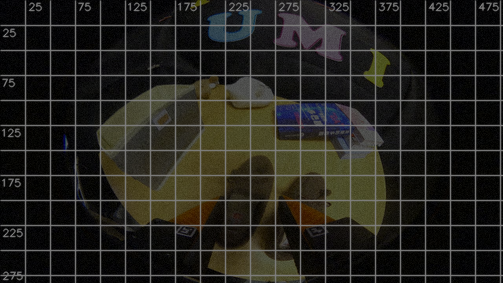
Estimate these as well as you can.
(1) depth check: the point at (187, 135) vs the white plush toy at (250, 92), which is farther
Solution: white plush toy at (250, 92)
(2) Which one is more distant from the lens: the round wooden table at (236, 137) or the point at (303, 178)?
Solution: round wooden table at (236, 137)
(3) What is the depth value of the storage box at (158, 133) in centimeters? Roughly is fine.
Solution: 21
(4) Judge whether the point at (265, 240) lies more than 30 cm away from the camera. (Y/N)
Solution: N
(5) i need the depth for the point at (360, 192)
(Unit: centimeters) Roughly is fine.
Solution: 27
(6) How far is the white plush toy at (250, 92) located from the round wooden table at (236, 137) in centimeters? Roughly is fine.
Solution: 21
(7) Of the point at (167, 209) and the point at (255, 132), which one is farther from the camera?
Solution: point at (255, 132)
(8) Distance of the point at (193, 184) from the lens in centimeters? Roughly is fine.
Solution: 28
